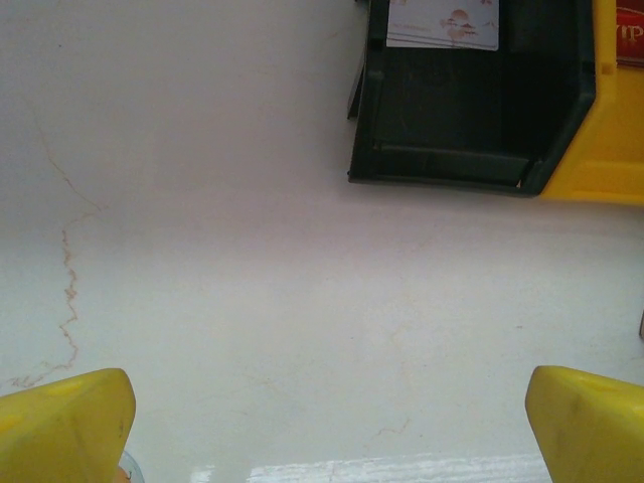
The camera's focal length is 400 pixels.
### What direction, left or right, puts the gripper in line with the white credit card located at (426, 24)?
My answer: right.

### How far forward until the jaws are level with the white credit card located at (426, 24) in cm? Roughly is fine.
Roughly 25 cm ahead of the tips.

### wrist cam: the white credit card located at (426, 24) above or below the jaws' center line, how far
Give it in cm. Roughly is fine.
Go 9 cm up.

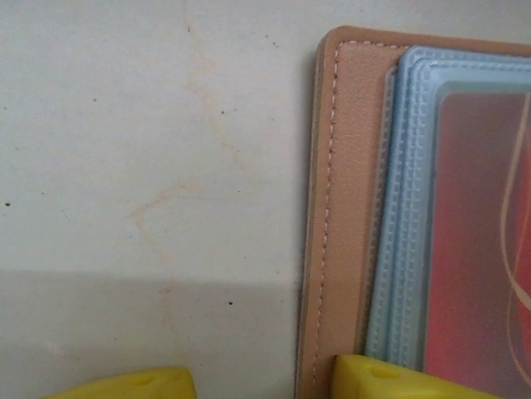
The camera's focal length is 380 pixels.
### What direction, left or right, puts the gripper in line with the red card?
My answer: right.

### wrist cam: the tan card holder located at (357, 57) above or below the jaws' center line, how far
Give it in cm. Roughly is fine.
Go 7 cm up.

